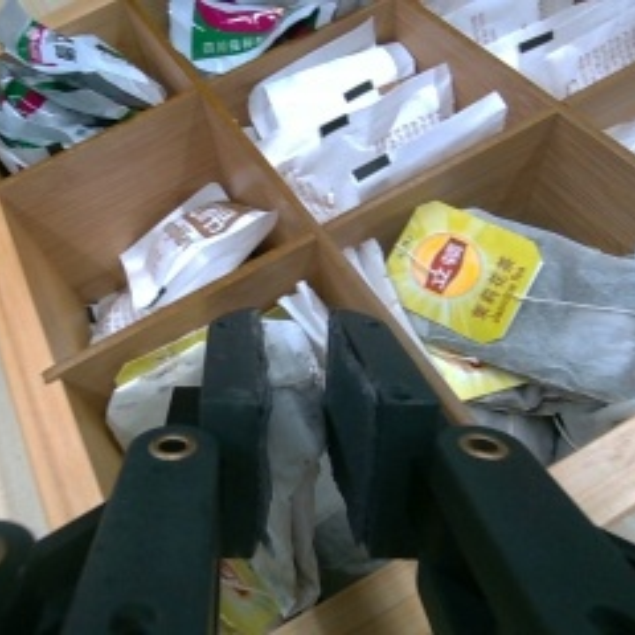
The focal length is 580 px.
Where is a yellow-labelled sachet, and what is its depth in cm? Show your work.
Position in the image: (464, 263)
Opposite edges: (400, 240), (516, 298)
Apparent size = sqrt((516 - 400)**2 + (298 - 240)**2) = 130 px
Physical size ~ 3.0 cm
Depth = focal length * physical size / apparent size = 580 * 3.0 / 130 = 13.4 cm
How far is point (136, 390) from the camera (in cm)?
13.5
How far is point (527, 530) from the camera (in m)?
0.057
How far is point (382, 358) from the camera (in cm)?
8.4
